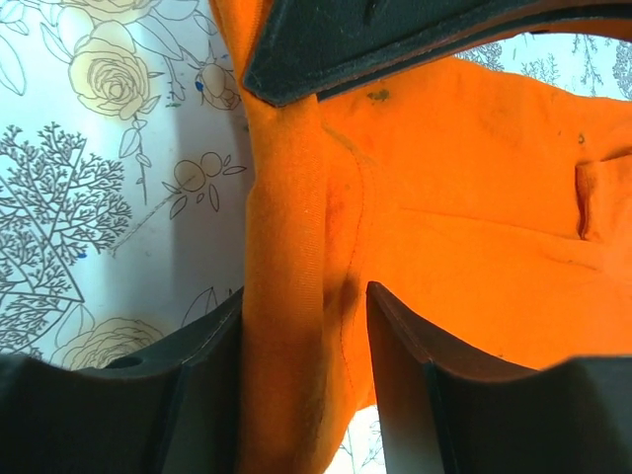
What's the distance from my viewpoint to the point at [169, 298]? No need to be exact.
6 in
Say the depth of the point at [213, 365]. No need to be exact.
3 in
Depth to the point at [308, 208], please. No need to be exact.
4 in
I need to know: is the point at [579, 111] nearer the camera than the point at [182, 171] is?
no
